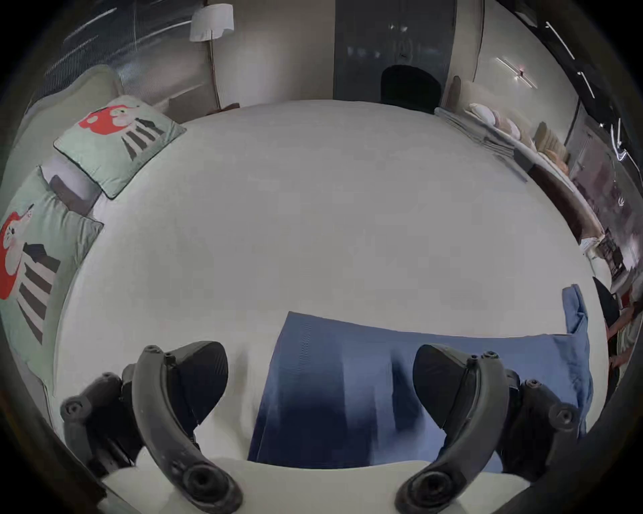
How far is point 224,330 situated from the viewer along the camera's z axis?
0.142 metres

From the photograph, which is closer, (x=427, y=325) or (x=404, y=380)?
(x=404, y=380)

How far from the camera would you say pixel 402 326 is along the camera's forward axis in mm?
144

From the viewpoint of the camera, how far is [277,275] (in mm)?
173

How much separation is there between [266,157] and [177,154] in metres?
0.325

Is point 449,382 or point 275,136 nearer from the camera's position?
point 449,382

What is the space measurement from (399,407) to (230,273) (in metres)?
0.181

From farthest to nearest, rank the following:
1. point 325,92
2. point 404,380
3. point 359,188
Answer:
point 325,92 → point 359,188 → point 404,380

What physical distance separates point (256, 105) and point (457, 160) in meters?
0.796

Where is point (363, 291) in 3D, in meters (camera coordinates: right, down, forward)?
(0.036, 0.031, 0.164)

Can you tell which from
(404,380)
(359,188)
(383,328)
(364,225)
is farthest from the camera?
(359,188)

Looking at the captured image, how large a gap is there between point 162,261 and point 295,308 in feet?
0.587

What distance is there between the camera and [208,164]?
12.14 inches

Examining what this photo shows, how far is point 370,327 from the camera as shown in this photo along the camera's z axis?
0.142 meters

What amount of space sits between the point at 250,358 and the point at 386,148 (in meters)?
0.413

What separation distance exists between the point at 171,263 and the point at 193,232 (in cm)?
5.0

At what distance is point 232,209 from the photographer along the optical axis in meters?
0.226

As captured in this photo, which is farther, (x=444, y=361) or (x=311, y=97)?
(x=311, y=97)

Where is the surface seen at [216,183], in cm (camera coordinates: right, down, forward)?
(-17.0, -11.8, 26.4)

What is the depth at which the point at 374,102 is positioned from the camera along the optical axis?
5.810 feet

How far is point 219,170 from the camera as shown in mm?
290

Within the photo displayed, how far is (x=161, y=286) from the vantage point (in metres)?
0.162

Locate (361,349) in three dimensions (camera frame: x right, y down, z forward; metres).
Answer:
(0.029, 0.068, 0.128)
